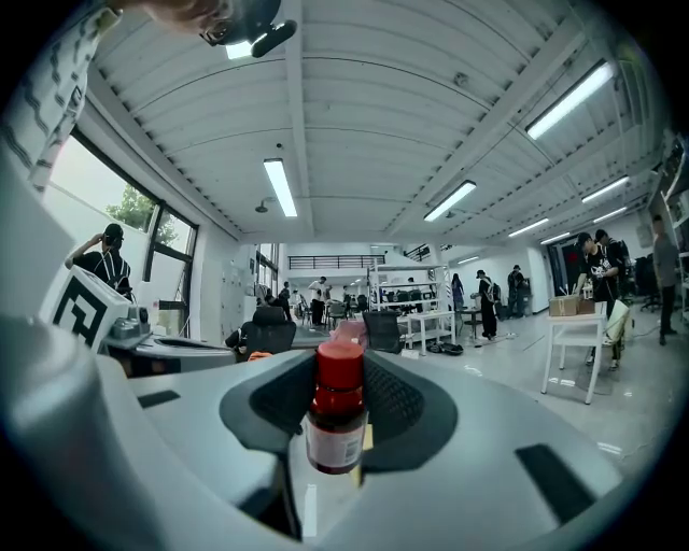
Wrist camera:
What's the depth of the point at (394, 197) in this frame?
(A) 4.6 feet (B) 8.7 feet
B
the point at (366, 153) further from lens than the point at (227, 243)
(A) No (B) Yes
A
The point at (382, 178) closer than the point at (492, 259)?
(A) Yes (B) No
A
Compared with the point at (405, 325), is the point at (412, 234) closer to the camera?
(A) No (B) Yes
A
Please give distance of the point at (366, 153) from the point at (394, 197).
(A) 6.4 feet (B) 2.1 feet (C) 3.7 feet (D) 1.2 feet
C
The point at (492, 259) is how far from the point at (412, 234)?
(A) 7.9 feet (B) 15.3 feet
A
